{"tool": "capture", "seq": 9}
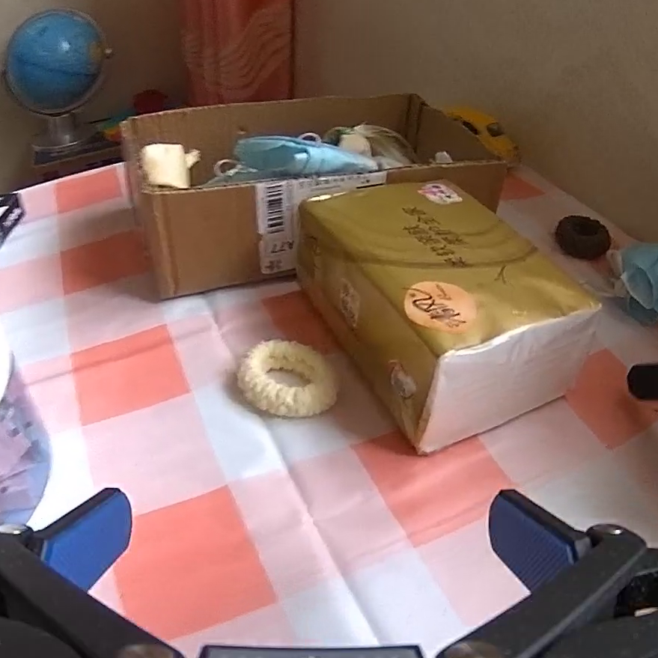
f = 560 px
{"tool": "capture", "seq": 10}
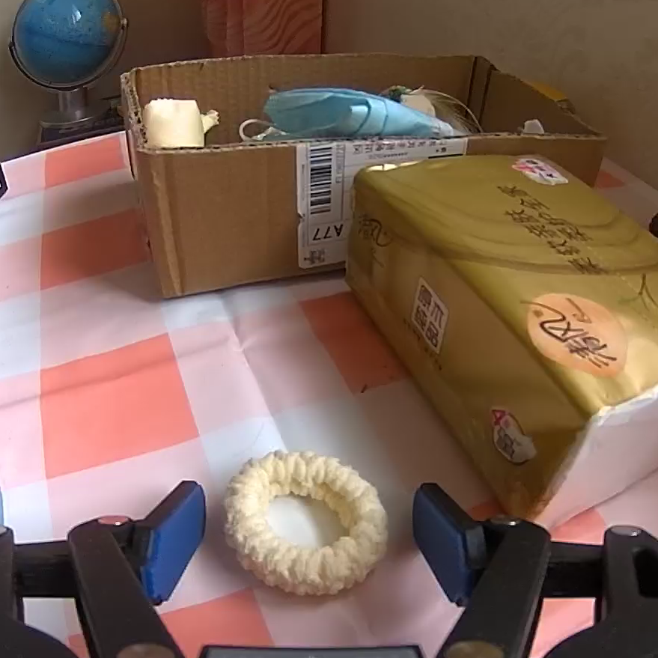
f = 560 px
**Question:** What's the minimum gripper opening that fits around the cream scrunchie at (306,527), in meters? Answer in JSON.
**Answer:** {"value_m": 0.043}

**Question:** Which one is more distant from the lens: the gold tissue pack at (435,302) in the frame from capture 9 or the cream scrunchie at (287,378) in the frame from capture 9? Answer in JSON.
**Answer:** {"value": "cream scrunchie"}

